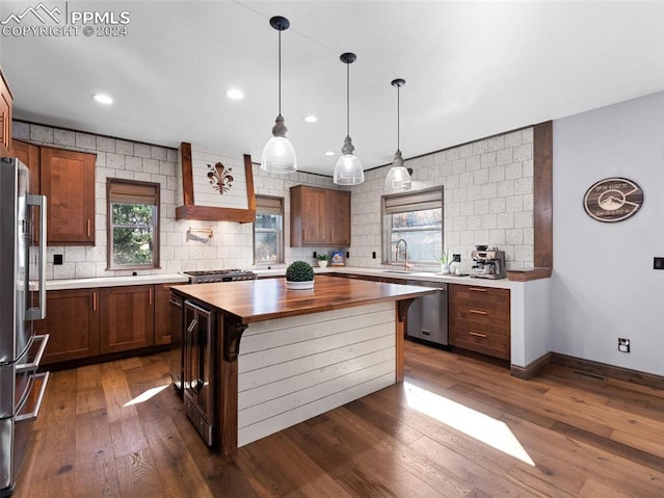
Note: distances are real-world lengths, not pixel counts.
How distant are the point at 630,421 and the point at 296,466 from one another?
7.84ft

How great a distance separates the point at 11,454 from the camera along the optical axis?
5.42 feet

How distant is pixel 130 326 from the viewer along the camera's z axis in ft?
12.0

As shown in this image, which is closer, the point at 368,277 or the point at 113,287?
the point at 113,287

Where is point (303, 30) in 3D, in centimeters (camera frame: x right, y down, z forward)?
(-18, -136, 201)

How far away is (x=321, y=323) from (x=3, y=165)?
2.04 meters

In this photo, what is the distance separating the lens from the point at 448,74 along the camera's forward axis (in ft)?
8.32

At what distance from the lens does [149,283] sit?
375cm

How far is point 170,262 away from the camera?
4377 mm

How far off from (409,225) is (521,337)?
2453mm

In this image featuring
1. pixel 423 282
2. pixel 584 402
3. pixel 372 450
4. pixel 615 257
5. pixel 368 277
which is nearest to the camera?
pixel 372 450

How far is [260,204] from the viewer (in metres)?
5.31

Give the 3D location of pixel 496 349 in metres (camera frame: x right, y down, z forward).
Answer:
(1.72, 1.06, 3.38)

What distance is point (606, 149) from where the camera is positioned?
3.13 metres

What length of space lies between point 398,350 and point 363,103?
2.36 m

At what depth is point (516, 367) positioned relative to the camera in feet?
10.3

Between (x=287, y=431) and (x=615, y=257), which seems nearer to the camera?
(x=287, y=431)

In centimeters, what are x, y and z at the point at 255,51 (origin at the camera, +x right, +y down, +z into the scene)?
(-53, -136, 222)

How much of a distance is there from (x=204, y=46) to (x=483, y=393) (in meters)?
3.44

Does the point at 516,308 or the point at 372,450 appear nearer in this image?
the point at 372,450

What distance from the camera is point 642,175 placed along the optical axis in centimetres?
293

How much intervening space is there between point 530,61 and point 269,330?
268 cm

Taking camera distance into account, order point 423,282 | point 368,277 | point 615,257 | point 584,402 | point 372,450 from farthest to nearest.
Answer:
point 368,277, point 423,282, point 615,257, point 584,402, point 372,450
